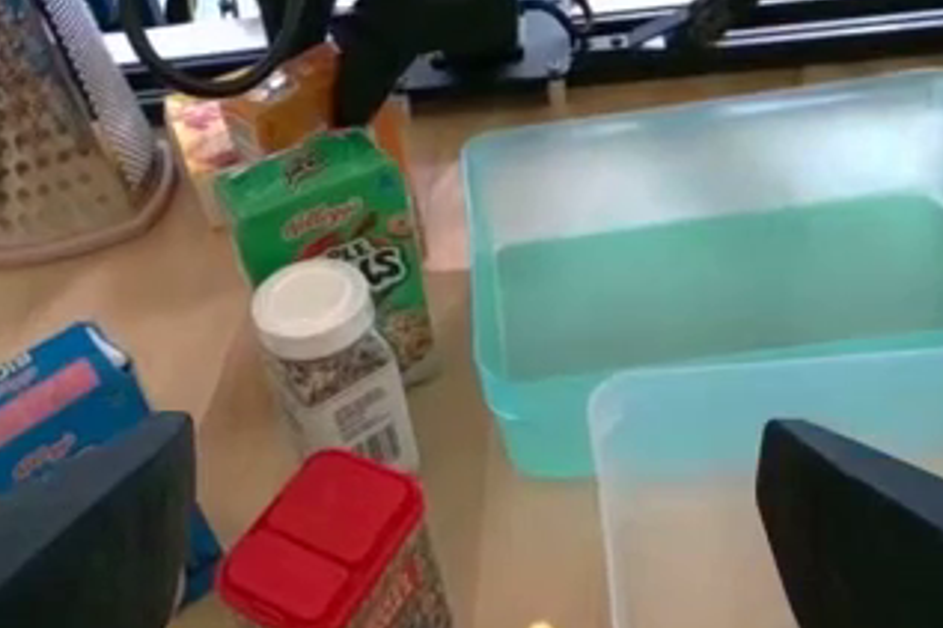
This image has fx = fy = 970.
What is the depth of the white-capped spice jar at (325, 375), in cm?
38.3
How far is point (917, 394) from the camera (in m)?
0.357
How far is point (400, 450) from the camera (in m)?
0.407
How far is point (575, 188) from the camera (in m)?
0.532
